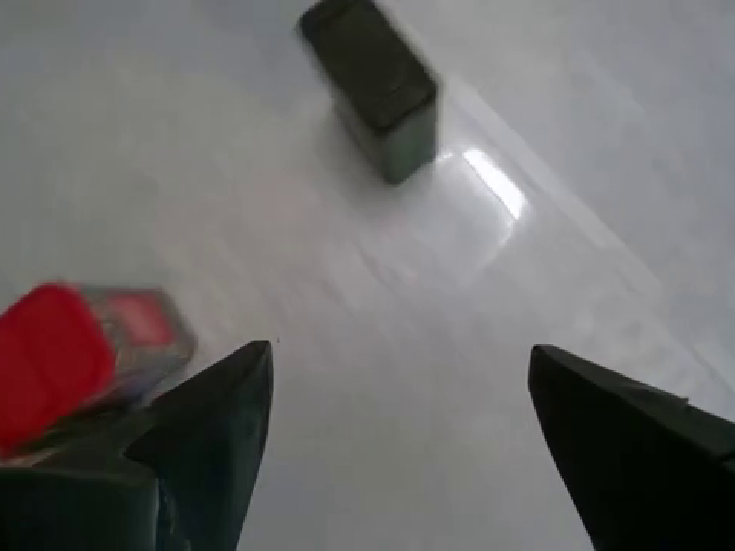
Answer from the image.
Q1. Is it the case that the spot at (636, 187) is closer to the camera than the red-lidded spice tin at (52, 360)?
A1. No

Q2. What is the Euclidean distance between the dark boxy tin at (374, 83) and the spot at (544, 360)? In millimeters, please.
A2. 120 millimeters

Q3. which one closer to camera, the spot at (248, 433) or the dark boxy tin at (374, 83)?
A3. The spot at (248, 433)

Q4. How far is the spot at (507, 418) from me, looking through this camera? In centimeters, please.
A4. 24.6 centimeters

